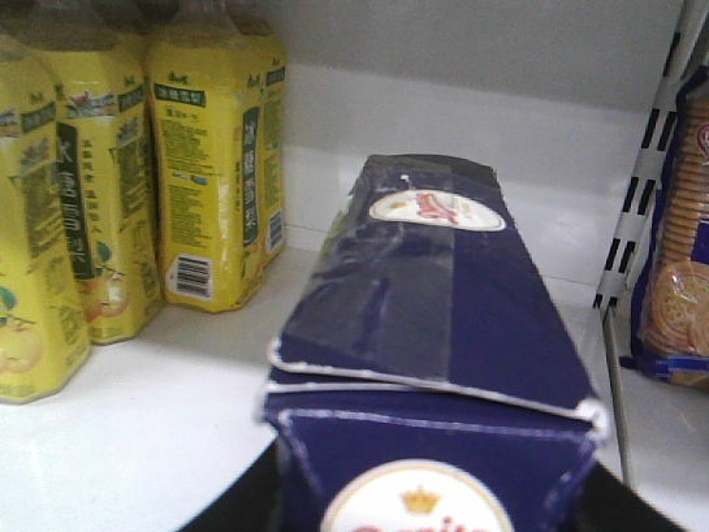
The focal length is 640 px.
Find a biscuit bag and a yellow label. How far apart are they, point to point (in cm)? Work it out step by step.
Biscuit bag: at (44, 341), depth ≈ 33.5 cm
Yellow label: at (203, 85), depth ≈ 37.0 cm
Difference in the image plane ≈ 16.0 cm
Depth difference = 37.0 - 33.5 = 3.5 cm
Straight-line distance = √(difference in the image plane² + depth difference²) = √(16.0² + 3.5²) = 16.4 cm
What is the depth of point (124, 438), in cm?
33.0
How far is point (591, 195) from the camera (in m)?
0.483
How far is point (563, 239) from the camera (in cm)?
50.3
